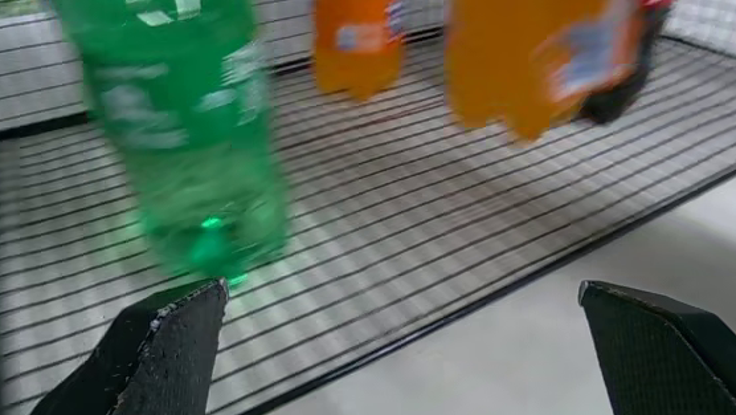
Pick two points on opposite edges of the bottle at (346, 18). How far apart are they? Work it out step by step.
True span ≈ 5.7 cm
Edge pixels: (314, 18), (403, 18)
Span in the image = 403 - 314 = 89 px
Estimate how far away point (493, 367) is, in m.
0.183
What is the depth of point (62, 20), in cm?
16.3
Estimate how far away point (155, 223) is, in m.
0.202
